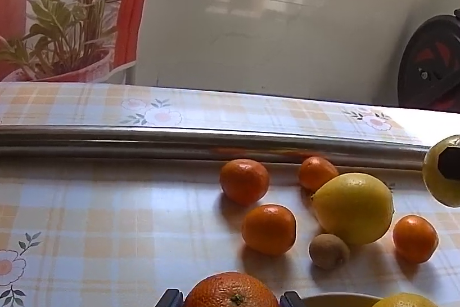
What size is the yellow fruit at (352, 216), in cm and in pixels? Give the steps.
Real span ≈ 5.3 cm
Edges: (352, 173), (352, 244)
Span in the image = 244 - 173 = 71 px
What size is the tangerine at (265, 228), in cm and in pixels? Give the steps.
Real span ≈ 3.8 cm
Edges: (242, 224), (295, 234)
Span in the image = √((295 - 242)² + (234 - 224)²) = 54 px
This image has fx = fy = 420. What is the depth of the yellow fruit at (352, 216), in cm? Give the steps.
Distance = focal length · real span / span in the image = 420 · 5.3 / 71 = 31.4 cm
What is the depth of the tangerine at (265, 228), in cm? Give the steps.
Distance = focal length · real span / span in the image = 420 · 3.8 / 54 = 29.6 cm
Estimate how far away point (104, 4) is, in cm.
96.2
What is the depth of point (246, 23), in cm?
137.1
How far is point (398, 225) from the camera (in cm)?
31.9
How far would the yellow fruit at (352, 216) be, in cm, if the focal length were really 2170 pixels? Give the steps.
Distance = focal length · real span / span in the image = 2170 · 5.3 / 71 = 162.0 cm
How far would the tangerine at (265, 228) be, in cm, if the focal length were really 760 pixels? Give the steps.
Distance = focal length · real span / span in the image = 760 · 3.8 / 54 = 53.5 cm
